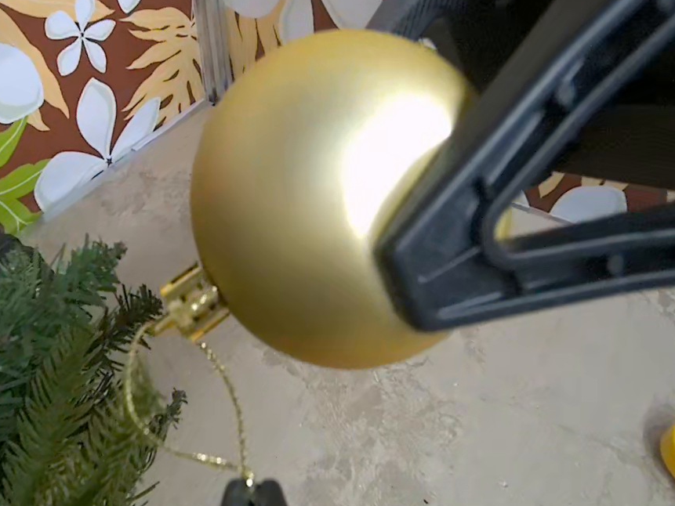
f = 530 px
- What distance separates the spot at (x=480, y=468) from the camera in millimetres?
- Close to 419 millimetres.
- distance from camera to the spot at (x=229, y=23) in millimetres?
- It's 758 millimetres away.
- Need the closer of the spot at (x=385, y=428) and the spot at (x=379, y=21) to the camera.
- The spot at (x=379, y=21) is nearer the lens.
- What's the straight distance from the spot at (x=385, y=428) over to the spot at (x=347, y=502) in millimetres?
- roughly 63 millimetres
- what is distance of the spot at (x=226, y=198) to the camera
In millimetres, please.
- Maybe 82 millimetres.
